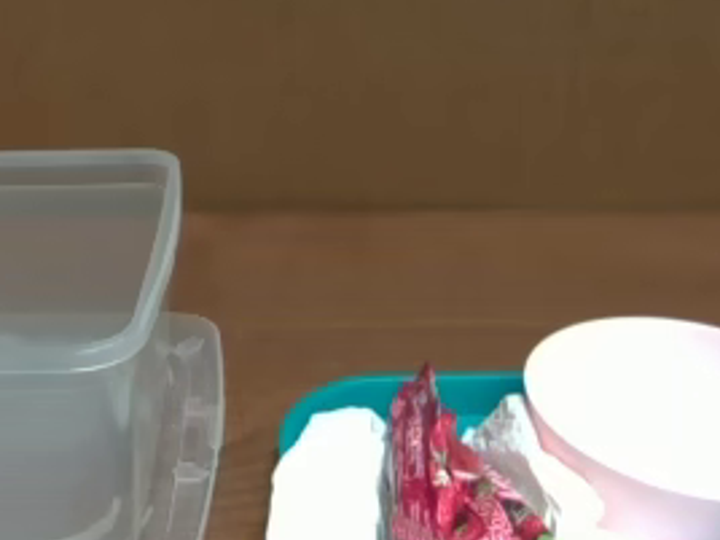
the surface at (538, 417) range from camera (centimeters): 32.7
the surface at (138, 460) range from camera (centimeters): 30.2
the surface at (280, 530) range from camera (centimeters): 30.2
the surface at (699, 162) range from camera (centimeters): 63.1
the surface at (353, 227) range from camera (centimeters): 59.8
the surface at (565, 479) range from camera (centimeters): 31.2
